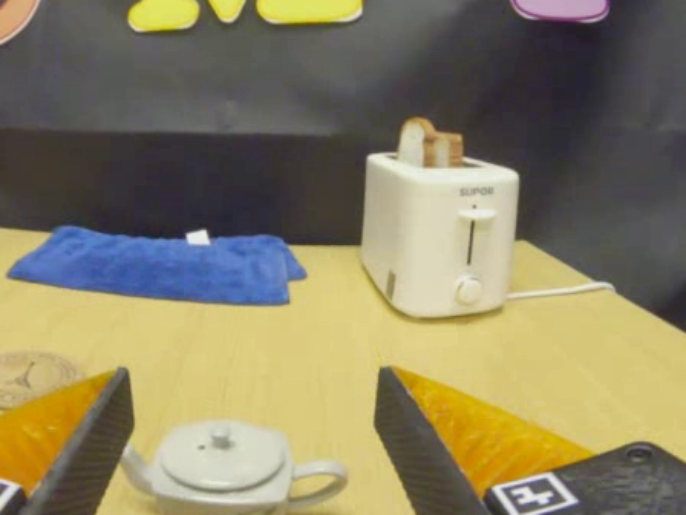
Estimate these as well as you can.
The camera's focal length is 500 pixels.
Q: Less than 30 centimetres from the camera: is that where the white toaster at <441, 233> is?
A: Nope
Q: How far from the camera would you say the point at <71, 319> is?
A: 42.5 centimetres
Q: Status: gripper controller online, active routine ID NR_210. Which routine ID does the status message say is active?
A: The active routine ID is NR_210.
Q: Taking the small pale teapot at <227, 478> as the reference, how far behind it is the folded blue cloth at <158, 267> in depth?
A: 39.0 centimetres
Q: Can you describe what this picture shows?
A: A gripper with orange and dark fingers is open near a pale teapot on a light wooden table, with a blue towel, a white toaster holding bread and a round coaster also on the table.
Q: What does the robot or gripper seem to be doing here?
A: It seems to be positioning its open gripper around a pale teapot, perhaps to pick it up.
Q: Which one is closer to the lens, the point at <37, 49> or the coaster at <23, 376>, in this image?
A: The coaster at <23, 376>
